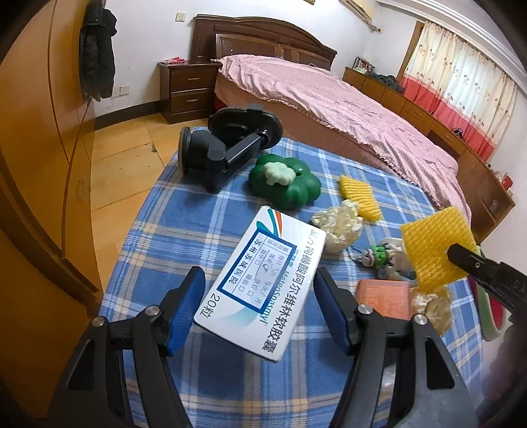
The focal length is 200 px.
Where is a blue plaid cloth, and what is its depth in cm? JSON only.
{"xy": [183, 226], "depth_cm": 19.7}
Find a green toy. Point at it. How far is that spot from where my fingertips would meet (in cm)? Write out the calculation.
Where the fingertips would meet: at (260, 270), depth: about 13.1 cm
Green toy: at (302, 191), depth: about 23.6 cm
Forward = object depth - fingertip depth = 23.6 - 13.1 = 10.5 cm
Right of the fingertips: about 5.0 cm
Down from the fingertips: about -6.7 cm
Straight-line distance = sqrt(forward^2 + right^2 + down^2) = sqrt(10.5^2 + 5.0^2 + (-6.7)^2) = 13.4 cm
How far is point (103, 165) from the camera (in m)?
0.983
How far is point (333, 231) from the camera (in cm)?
18.9
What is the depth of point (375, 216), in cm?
25.9
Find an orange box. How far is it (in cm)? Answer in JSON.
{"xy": [388, 298], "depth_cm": 12.8}
